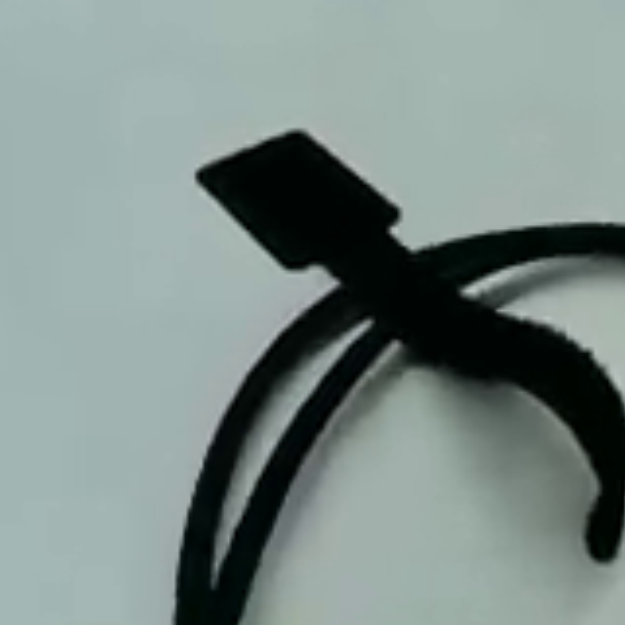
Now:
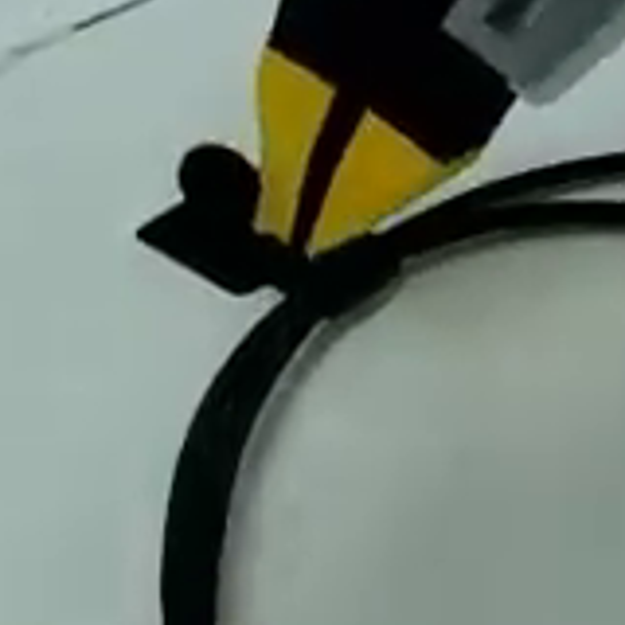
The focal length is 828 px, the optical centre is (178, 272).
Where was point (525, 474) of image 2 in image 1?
[536, 543]
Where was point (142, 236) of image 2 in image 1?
[203, 178]
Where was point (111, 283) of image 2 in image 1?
[168, 225]
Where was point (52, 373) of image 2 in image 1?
[83, 315]
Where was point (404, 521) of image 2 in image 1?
[403, 565]
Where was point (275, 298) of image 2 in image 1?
[328, 283]
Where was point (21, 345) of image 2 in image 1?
[57, 277]
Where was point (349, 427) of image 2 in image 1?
[373, 448]
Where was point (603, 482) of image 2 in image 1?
[611, 571]
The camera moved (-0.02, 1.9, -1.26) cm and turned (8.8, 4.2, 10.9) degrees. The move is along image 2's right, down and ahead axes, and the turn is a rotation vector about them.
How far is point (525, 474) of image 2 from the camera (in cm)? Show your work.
In image 1: (536, 543)
Lens distortion: too large to triangulate
Depth by eye ≈ 14.5 cm
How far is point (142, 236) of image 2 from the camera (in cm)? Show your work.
In image 1: (203, 178)
Lens distortion: small
With the camera's turn undone = (203, 178) rotated by (-8.8, -4.2, -10.9) degrees = (136, 308)
Parallax in y = 308 - 236 = 72 px
Pixels from centre = 308 - 272 = 36 px
Depth = (focal length * move down - pixels from centre * move ahead) / parallax = (828 * 1.9 - 36 * (-1.26)) / 72 = (1573.2 - (-45.36)) / 72 = 1618.56 / 72 = 22.5 cm
